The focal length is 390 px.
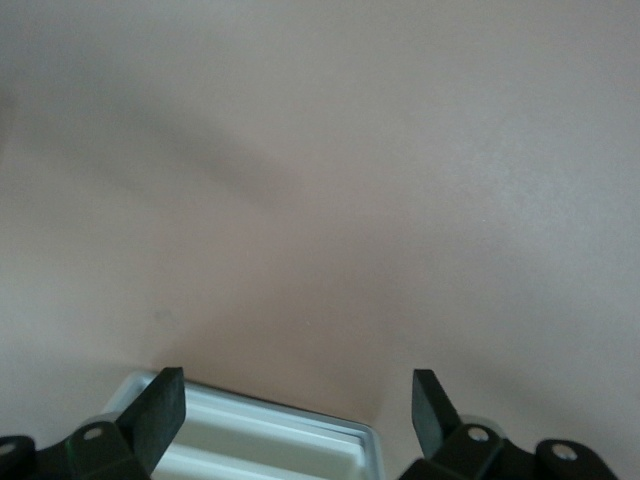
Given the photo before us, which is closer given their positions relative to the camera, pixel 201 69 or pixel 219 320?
pixel 201 69

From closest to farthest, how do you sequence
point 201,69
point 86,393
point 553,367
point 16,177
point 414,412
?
point 414,412
point 201,69
point 16,177
point 553,367
point 86,393

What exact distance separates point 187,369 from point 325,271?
0.201 m

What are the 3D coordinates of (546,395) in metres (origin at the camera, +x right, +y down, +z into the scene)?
(0.251, 0.170, 0.432)

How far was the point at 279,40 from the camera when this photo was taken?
12.60 inches

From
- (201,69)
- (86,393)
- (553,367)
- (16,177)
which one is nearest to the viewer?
(201,69)

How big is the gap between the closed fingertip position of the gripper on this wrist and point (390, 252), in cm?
23.6

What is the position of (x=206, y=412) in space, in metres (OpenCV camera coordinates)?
(-0.128, 0.185, 0.424)

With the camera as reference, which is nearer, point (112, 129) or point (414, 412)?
point (414, 412)

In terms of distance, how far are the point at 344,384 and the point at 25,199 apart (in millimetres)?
380

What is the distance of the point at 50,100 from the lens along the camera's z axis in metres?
0.344

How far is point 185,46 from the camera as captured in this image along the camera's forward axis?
0.325m

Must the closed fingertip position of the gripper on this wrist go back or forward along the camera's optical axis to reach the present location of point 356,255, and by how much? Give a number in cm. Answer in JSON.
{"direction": "forward", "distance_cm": 21.9}

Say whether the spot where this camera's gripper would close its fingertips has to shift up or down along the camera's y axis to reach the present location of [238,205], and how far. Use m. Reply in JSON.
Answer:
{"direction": "up", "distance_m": 0.099}

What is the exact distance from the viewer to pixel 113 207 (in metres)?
0.376

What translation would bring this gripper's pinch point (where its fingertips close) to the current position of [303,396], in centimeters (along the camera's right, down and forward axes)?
(-1.2, 11.3, 28.2)

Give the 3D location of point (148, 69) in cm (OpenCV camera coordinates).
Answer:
(-15.1, -15.1, 33.2)

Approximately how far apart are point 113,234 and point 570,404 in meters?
0.529

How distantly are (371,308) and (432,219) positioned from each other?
0.111 m

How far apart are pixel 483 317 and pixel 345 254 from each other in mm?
160

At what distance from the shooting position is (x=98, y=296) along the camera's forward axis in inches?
16.18

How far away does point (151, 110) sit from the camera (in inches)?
13.52

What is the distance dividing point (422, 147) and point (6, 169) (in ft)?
1.287

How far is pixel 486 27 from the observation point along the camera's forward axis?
31.1 centimetres

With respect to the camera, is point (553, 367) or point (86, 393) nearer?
point (553, 367)

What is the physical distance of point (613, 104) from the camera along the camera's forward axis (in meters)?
0.326

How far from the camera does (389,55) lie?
0.320 m
